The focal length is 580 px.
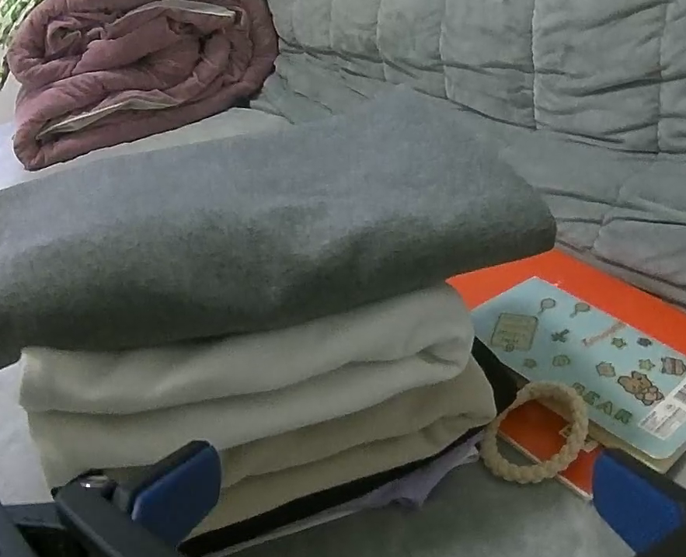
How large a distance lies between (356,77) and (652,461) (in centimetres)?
65.9

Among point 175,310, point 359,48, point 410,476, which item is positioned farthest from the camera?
point 359,48

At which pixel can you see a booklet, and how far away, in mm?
(604, 362), 303 mm

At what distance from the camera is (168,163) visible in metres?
0.248

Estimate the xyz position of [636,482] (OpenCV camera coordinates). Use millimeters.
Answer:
(52, 36, 91)

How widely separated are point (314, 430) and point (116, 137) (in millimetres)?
864

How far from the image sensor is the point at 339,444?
0.228 m

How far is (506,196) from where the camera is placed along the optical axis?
8.27 inches

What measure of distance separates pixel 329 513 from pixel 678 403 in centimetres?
18.7

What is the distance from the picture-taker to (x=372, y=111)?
287 mm

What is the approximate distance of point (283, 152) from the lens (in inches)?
9.93

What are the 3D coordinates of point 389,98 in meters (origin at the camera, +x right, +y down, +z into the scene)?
(0.023, -0.094, 0.295)

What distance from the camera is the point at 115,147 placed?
0.915m

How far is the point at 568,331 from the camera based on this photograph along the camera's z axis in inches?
13.06

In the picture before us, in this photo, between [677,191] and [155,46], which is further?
[155,46]

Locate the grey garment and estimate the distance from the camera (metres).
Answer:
(215, 245), 0.188 metres

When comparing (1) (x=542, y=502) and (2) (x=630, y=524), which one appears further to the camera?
(1) (x=542, y=502)

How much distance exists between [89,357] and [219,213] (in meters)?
0.066

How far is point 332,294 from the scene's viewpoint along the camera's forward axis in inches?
7.81
